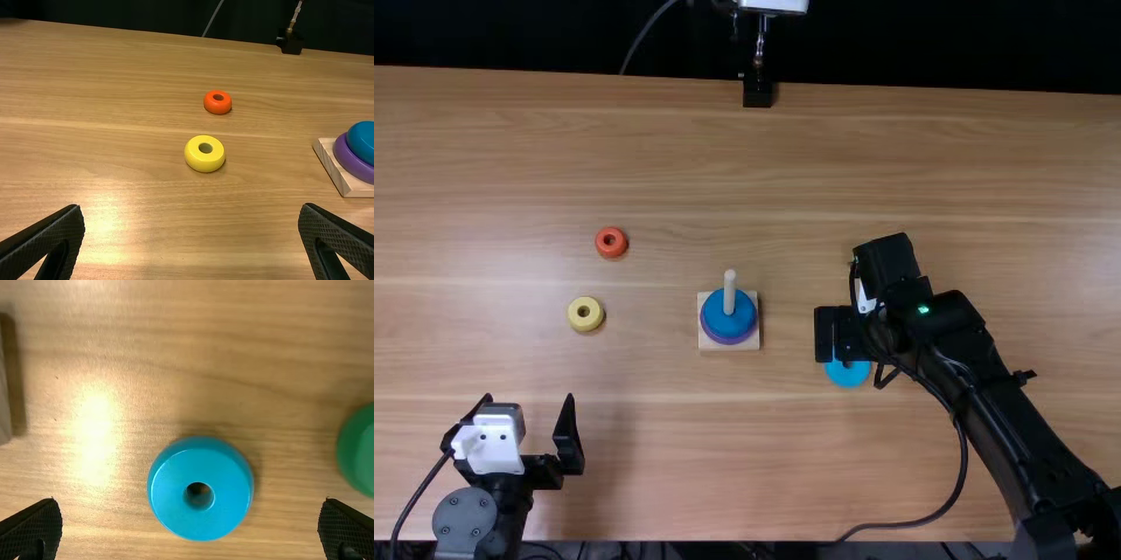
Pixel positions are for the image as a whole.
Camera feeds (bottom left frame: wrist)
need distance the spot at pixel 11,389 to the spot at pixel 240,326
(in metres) 0.149
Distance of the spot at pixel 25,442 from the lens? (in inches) 7.0
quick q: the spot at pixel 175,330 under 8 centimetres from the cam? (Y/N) N.
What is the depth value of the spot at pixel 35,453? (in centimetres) 18.0
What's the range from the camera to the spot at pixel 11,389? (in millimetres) 172
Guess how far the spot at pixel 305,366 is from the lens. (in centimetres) 15.4
